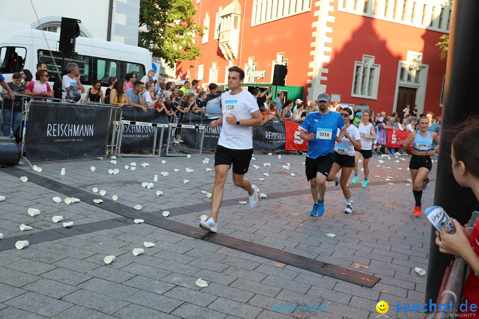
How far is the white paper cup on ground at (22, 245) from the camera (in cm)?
462.5
